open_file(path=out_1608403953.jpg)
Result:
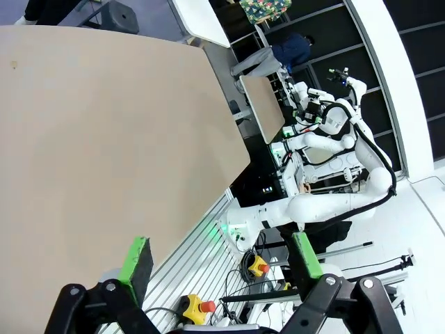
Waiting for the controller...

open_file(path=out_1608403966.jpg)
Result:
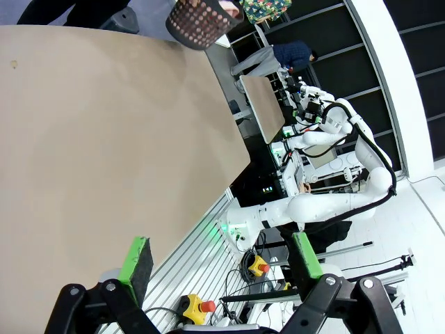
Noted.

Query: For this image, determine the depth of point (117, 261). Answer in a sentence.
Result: The estimated depth of point (117, 261) from the camera is 44 cm.
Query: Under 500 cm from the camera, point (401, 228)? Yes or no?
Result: yes
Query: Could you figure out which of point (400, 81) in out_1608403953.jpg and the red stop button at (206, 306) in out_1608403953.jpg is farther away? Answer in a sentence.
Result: Between point (400, 81) in out_1608403953.jpg and the red stop button at (206, 306) in out_1608403953.jpg, the object deeper in the scene is point (400, 81) in out_1608403953.jpg.
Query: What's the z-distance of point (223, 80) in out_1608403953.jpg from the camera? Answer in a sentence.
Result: The camera sees point (223, 80) in out_1608403953.jpg at a depth of 383 cm.
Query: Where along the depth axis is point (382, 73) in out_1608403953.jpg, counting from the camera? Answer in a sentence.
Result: The image puts point (382, 73) in out_1608403953.jpg at a depth of 347 cm.
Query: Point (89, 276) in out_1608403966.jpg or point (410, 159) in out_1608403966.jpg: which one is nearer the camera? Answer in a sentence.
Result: In the comparison between point (89, 276) in out_1608403966.jpg and point (410, 159) in out_1608403966.jpg, the closer to the camera is point (89, 276) in out_1608403966.jpg.
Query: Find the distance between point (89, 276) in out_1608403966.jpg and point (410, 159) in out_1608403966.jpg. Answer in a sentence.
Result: In the real scene, point (89, 276) in out_1608403966.jpg and point (410, 159) in out_1608403966.jpg are separated by 486 cm, point to point.
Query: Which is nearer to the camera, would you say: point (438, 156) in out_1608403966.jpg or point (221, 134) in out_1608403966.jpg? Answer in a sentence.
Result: Between point (438, 156) in out_1608403966.jpg and point (221, 134) in out_1608403966.jpg, the one closer to the camera is point (221, 134) in out_1608403966.jpg.
